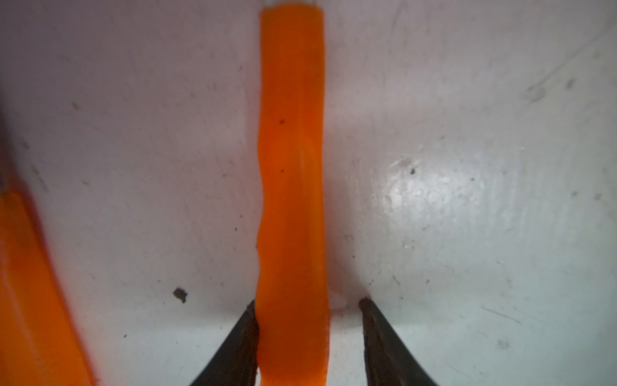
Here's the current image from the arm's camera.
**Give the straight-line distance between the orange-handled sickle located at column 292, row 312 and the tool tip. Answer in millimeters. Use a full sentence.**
From the fingertips, the distance to the orange-handled sickle located at column 292, row 312 comes to 24 millimeters.

